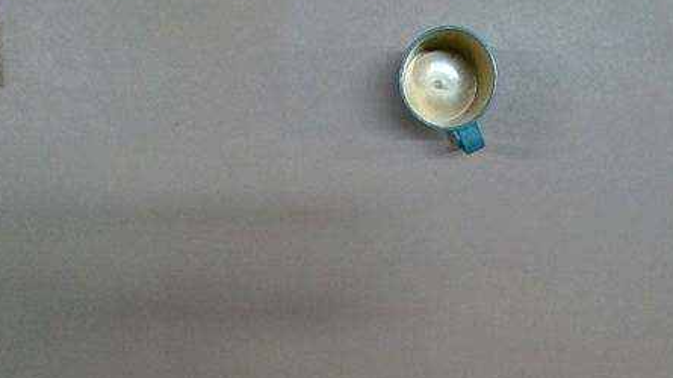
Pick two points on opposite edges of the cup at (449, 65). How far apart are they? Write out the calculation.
Real size: about 9.2 cm
Endpoints: (437, 128), (457, 28)
Size in the image = sqrt((457 - 437)^2 + (128 - 28)^2) = 102 px
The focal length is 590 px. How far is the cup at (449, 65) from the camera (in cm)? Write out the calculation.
Depth = focal length * real size / size in the image = 590 * 9.2 / 102 = 53.2 cm
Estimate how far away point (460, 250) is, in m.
0.615
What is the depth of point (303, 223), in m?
0.615
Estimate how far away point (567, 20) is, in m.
0.551
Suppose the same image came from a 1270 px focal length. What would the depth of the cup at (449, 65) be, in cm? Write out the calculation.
Depth = focal length * real size / size in the image = 1270 * 9.2 / 102 = 114.5 cm
